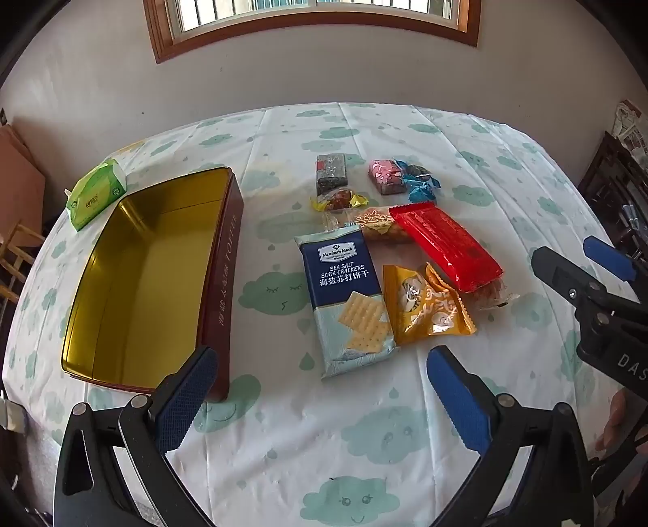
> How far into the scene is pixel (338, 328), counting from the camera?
Approx. 7.0 in
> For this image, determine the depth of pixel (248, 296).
Approx. 8.5 in
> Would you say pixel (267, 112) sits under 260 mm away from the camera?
No
